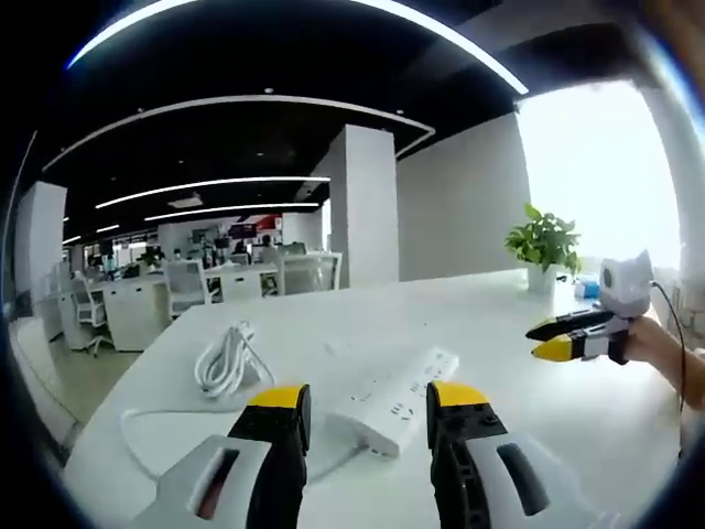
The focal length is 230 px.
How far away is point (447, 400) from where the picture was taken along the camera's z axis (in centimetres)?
8.3

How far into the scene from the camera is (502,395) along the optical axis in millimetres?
225

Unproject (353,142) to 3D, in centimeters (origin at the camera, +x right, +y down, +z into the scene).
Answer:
(-8.9, -151.6, 239.0)

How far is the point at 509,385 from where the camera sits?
24.0cm

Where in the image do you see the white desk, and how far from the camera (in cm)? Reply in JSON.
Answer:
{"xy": [519, 332], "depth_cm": 39.7}

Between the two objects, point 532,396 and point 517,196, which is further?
point 517,196

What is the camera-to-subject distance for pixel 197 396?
218 millimetres

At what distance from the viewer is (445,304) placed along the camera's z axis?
637 mm

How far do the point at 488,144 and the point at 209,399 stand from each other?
8.799ft

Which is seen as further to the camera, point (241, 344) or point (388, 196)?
point (388, 196)

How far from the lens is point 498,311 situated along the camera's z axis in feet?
1.779

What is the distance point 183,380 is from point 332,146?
3.097m

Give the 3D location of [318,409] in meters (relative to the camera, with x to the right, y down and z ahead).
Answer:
(-0.049, 0.159, 0.234)

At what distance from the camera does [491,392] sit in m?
0.235

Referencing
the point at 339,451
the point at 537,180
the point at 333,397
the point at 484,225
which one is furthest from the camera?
the point at 484,225

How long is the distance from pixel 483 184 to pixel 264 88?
2529mm

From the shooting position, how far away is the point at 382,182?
255.2cm

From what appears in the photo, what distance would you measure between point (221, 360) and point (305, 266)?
132.2cm
